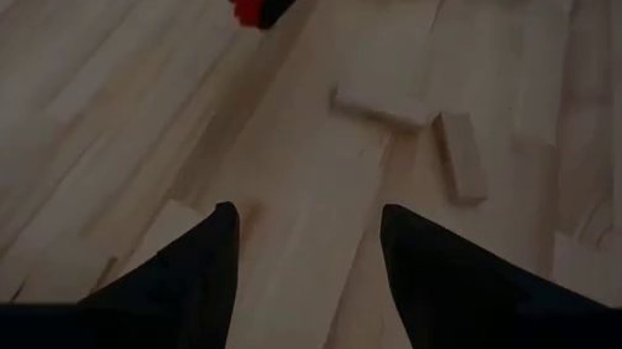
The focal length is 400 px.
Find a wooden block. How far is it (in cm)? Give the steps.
Location: (465, 176)
Edge pixels: (450, 113), (471, 204)
Span in pixels = √((471 - 450)² + (204 - 113)²) = 93 px
Real span ≈ 7.7 cm
Distance = focal length · real span / span in pixels = 400 · 7.7 / 93 = 33.1 cm
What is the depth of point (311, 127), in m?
0.32
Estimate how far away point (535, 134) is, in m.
0.35
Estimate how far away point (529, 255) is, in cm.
29.5
